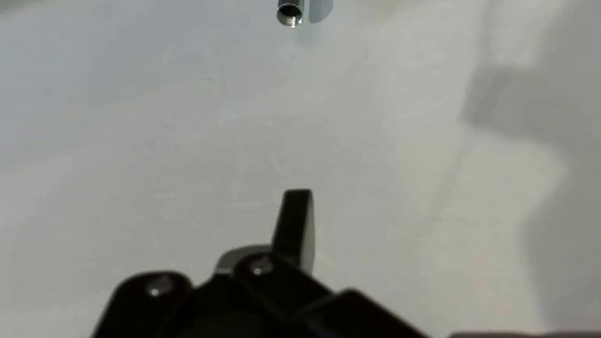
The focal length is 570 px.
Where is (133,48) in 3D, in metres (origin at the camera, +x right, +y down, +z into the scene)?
(-0.163, -0.119, 0.583)

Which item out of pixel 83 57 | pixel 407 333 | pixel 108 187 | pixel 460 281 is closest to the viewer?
pixel 407 333

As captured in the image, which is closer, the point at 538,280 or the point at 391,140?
the point at 538,280

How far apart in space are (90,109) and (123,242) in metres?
0.17

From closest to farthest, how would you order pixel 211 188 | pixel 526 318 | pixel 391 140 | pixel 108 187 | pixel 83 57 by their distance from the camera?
pixel 526 318, pixel 391 140, pixel 211 188, pixel 108 187, pixel 83 57

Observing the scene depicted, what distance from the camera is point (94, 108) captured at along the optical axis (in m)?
0.54

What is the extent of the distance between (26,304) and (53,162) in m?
0.14

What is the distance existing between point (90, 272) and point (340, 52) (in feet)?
0.80

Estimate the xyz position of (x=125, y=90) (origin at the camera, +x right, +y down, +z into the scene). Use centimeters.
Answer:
(-15.7, -7.2, 54.0)

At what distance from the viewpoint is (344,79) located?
17.21 inches

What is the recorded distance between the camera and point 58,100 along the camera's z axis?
57.1 centimetres

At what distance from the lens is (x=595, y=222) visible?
0.29 meters

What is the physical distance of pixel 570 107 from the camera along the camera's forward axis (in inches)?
13.39

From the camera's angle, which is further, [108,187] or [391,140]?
[108,187]

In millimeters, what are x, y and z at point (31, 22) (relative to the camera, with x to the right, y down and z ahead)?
(-312, -173, 709)

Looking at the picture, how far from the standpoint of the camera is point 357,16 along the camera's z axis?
18.97 inches

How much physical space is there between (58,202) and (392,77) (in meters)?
0.28

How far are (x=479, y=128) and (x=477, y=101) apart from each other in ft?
0.08

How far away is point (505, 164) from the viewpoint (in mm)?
333

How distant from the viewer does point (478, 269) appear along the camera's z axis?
0.978 ft

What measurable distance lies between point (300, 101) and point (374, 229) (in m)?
0.14

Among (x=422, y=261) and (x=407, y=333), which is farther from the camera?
(x=422, y=261)

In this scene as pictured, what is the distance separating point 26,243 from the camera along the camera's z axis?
0.46m
